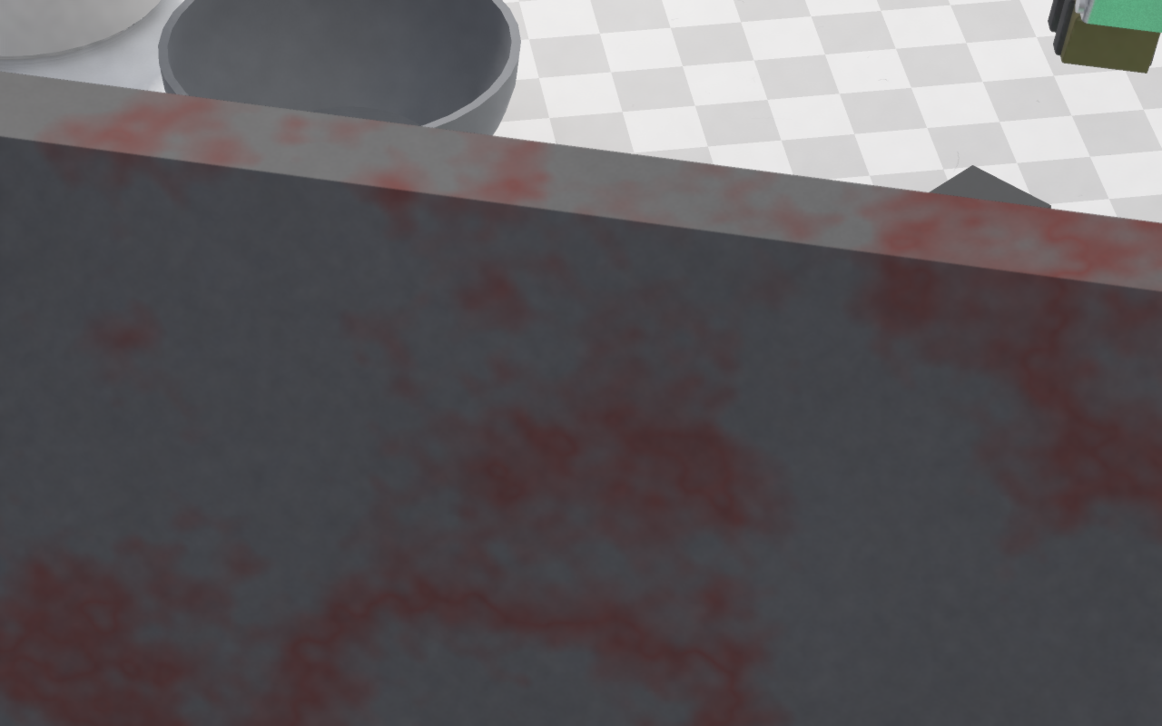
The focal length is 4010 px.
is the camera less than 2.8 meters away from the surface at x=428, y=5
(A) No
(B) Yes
(B)
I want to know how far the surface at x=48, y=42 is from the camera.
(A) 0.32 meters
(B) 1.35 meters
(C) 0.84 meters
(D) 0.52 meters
(B)
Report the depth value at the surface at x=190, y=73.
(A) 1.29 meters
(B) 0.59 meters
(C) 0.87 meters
(A)
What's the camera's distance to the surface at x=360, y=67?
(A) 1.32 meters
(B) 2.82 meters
(A)
